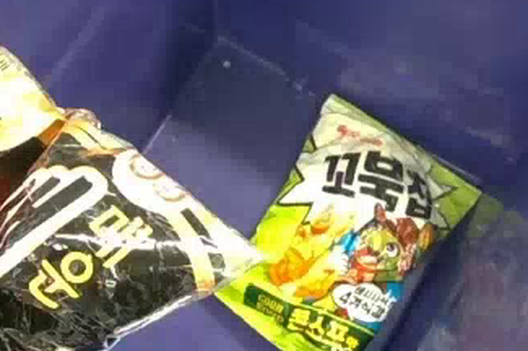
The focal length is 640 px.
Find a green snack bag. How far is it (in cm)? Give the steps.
Location: (367, 202)
Edges: (274, 341), (406, 142)
Size in the image = sqrt((406 - 274)^2 + (341 - 142)^2) = 239 px
True size ≈ 13.7 cm
Depth = focal length * true size / size in the image = 640 * 13.7 / 239 = 36.7 cm
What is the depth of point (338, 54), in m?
0.351
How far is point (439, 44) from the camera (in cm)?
30.5
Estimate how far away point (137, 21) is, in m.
0.311
